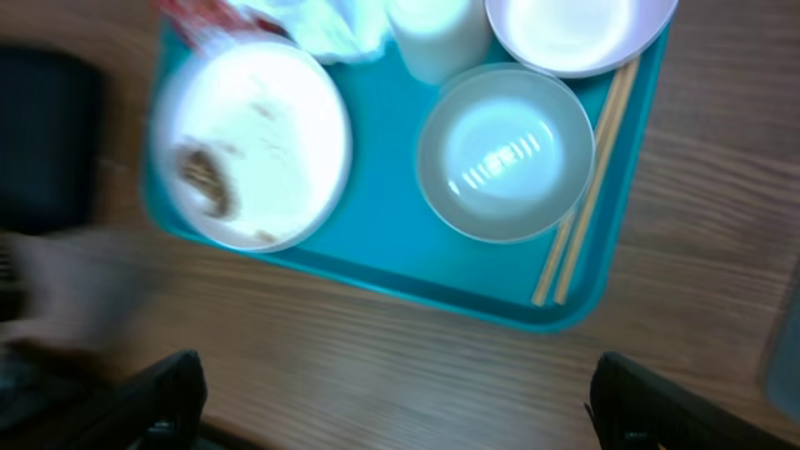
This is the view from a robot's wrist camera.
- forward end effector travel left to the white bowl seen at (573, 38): 25cm
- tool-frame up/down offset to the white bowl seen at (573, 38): 7cm up
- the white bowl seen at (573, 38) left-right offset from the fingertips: 13cm right
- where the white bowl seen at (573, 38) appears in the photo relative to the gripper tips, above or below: above
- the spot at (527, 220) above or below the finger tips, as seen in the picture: above
